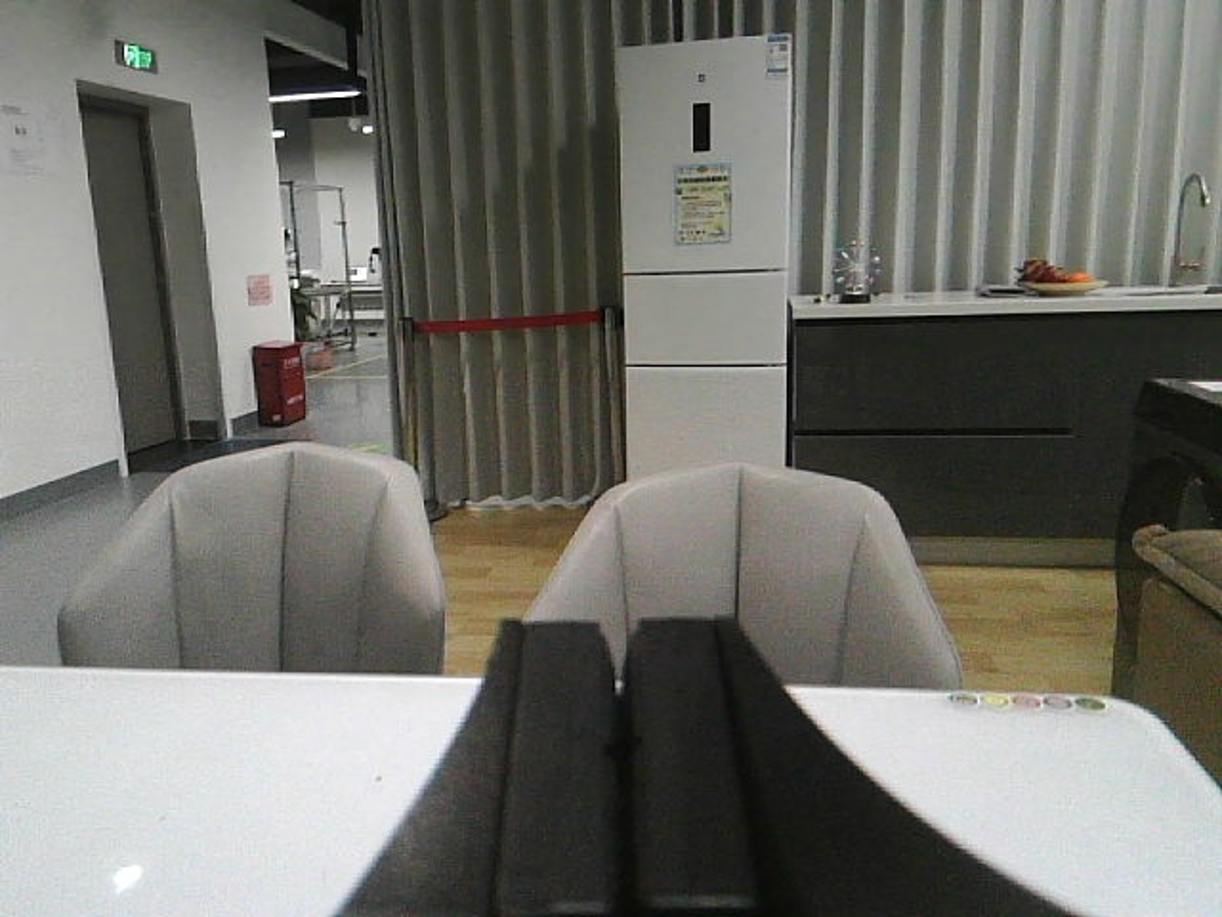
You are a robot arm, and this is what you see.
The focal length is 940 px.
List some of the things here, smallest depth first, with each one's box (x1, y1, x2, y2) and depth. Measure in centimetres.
1. beige upholstered chair: [527, 464, 960, 688], 104.1 cm
2. beige upholstered chair: [59, 443, 445, 672], 126.1 cm

